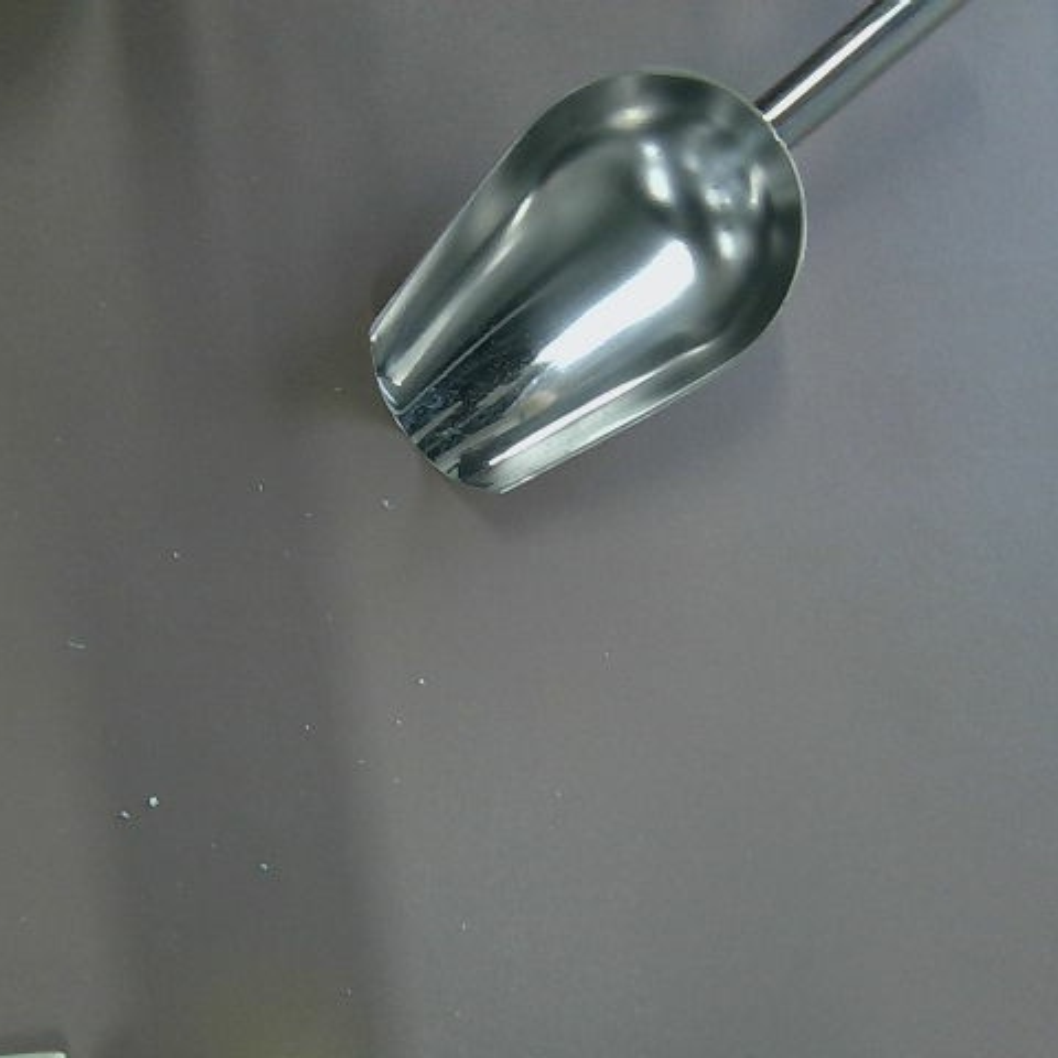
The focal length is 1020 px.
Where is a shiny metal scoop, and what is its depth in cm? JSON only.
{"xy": [596, 278], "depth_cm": 32.8}
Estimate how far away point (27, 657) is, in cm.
35.5
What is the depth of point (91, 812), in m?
0.356
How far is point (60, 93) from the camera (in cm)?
35.2
